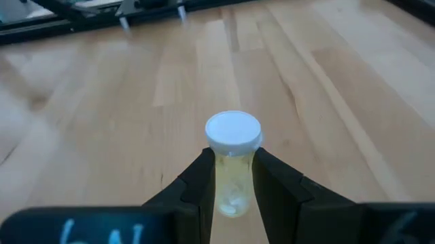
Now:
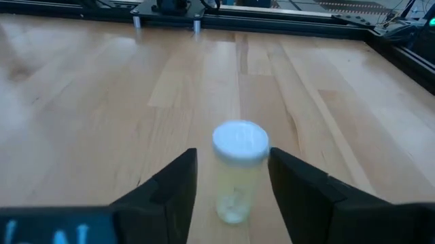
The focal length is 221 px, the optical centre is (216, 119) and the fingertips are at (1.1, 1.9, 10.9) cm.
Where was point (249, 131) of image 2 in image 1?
[239, 120]
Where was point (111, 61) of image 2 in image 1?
[111, 69]
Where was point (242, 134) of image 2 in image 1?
[234, 124]
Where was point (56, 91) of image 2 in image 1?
[72, 110]
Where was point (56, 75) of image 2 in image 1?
[67, 95]
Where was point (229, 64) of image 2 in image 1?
[220, 44]
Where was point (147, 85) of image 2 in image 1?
[149, 85]
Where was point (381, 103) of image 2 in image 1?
[376, 49]
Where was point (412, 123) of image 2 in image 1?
[410, 63]
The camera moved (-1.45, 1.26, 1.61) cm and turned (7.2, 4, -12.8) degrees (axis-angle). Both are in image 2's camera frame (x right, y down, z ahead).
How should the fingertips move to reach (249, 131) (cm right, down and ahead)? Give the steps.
In image 1: (239, 120)
Lens distortion: small
Without the rotation = (239, 120) rotated by (-7.2, -4, 12.8) degrees = (220, 151)
Shift in x = 220 - 249 = -29 px
Pixels from centre = 220 - 216 = 4 px
Depth = (focal length * move right - pixels from centre * move ahead) / shift = (221 * (-1.45) - 4 * 1.61) / (-29) = (-320.45 - 6.44) / (-29) = -326.89 / (-29) = 11.3 cm
Right of the camera = (x - centre x) * depth / focal length = (249 - 216) * 11.3 / 221 = 1.7 cm
Down from the camera = (y - centre y) * depth / focal length = (131 - 119) * 11.3 / 221 = 0.6 cm
From the fingertips = (right, down, depth) - fingertips = (1.7, 0.6, 11.3) - (1.1, 1.9, 10.9) = (0.6, -1.3, 0.4) cm
Would the fingertips close on that exact spot? maybe
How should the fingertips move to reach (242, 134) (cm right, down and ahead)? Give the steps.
In image 1: (234, 124)
Lens distortion: small
Without the rotation = (234, 124) rotated by (-7.2, -4, 12.8) degrees = (214, 154)
Shift in x = 214 - 242 = -28 px
Pixels from centre = 214 - 216 = -2 px
Depth = (focal length * move right - pixels from centre * move ahead) / shift = (221 * (-1.45) - (-2) * 1.61) / (-28) = (-320.45 - (-3.22)) / (-28) = -317.23 / (-28) = 11.3 cm
Right of the camera = (x - centre x) * depth / focal length = (242 - 216) * 11.3 / 221 = 1.3 cm
Down from the camera = (y - centre y) * depth / focal length = (134 - 119) * 11.3 / 221 = 0.8 cm
From the fingertips = (right, down, depth) - fingertips = (1.3, 0.8, 11.3) - (1.1, 1.9, 10.9) = (0.2, -1.1, 0.4) cm
Would the fingertips close on that exact spot? maybe
